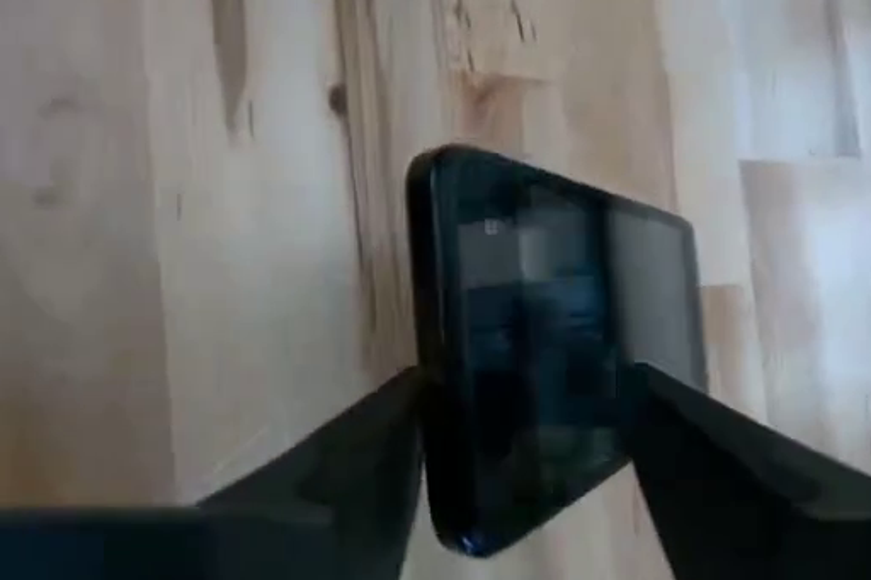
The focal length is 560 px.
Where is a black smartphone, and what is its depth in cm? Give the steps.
Position in the image: (555, 264)
Edge pixels: (548, 174), (570, 501)
Span in pixels = √((570 − 548)² + (501 − 174)²) = 328 px
Physical span ≈ 6.4 cm
Depth = focal length × physical span ÷ span in pixels = 560 × 6.4 ÷ 328 = 10.9 cm
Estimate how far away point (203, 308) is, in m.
0.145
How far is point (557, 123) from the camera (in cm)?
19.6
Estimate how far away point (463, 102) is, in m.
0.182
